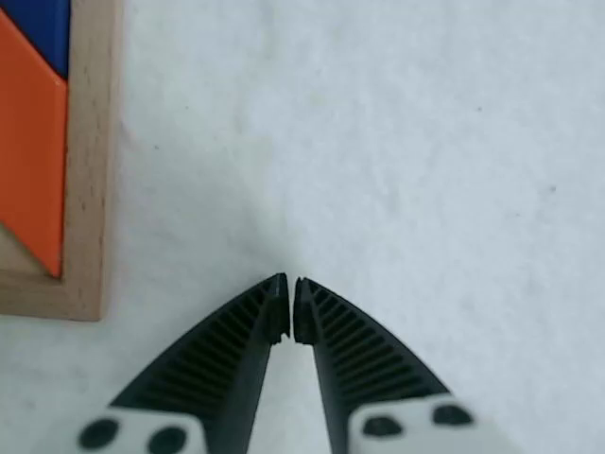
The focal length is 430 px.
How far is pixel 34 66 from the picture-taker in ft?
0.337

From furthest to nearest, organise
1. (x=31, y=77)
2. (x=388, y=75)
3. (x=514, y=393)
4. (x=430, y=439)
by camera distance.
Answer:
1. (x=514, y=393)
2. (x=388, y=75)
3. (x=31, y=77)
4. (x=430, y=439)

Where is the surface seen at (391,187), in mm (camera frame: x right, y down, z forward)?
(23, -12, 129)

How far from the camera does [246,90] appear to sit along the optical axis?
0.393ft

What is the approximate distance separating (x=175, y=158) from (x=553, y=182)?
0.376 ft

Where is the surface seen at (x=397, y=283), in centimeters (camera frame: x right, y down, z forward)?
(2.6, 1.8, 13.4)

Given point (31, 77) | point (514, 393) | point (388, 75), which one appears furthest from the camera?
point (514, 393)

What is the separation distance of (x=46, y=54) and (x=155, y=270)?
61mm

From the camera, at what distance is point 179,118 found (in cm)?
11.9

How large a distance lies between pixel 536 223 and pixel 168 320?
0.117 metres

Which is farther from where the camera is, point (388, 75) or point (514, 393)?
point (514, 393)

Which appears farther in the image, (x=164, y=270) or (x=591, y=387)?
(x=591, y=387)

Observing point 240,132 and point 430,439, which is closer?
point 430,439

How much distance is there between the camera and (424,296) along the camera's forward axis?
135 millimetres

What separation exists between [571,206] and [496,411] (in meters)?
0.072

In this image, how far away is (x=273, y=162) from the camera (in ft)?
0.406

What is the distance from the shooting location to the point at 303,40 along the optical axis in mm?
119

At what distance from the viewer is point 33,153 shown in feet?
0.349

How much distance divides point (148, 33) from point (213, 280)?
0.231ft

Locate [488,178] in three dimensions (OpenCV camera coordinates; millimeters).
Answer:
(53, -15, 131)

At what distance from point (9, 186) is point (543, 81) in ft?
0.493

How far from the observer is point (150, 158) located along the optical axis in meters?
0.120

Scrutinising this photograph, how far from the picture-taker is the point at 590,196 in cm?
13.5
